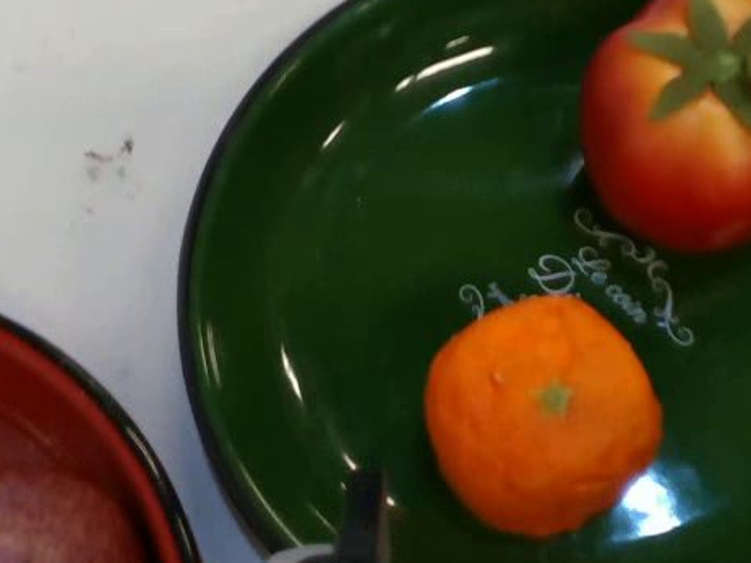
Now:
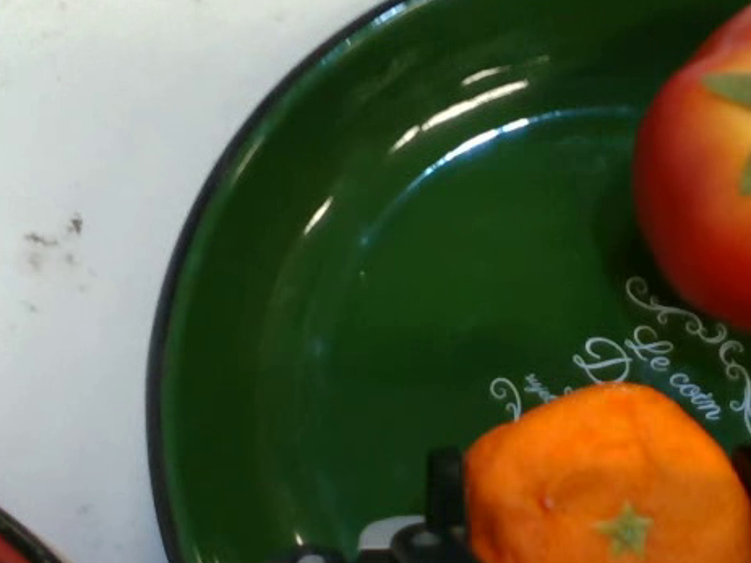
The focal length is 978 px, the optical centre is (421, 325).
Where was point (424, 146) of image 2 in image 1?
[415, 94]
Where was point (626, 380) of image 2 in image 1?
[569, 290]
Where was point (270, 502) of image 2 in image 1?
[276, 373]
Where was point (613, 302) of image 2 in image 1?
[564, 228]
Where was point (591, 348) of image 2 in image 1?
[543, 263]
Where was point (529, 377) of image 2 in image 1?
[492, 285]
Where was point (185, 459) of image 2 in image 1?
[210, 330]
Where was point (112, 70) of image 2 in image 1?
[160, 28]
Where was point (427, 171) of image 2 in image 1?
[417, 115]
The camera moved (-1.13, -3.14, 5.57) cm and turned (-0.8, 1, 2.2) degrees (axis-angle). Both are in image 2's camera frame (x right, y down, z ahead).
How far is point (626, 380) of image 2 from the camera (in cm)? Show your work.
Same point in image 1: (569, 290)
Lens distortion: small
With the camera's turn undone = (569, 290) rotated by (0.8, -1, -2.2) degrees = (550, 271)
Disparity in y = 271 - 380 = -109 px
Pixels from centre = 271 - 325 = -54 px
Depth = (focal length * move down - pixels from centre * move ahead) / disparity = (978 * (-3.14) - (-54) * 5.57) / (-109) = (-3070.92 - (-300.78)) / (-109) = -2770.14 / (-109) = 25.4 cm
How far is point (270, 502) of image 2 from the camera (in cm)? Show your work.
Same point in image 1: (276, 373)
Lens distortion: small
With the camera's turn undone = (276, 373) rotated by (0.8, -1, -2.2) degrees = (260, 365)
Disparity in y = 365 - 502 = -137 px
Pixels from centre = 365 - 325 = 40 px
Depth = (focal length * move down - pixels from centre * move ahead) / disparity = (978 * (-3.14) - 40 * 5.57) / (-137) = (-3070.92 - 222.8) / (-137) = -3293.72 / (-137) = 24.0 cm
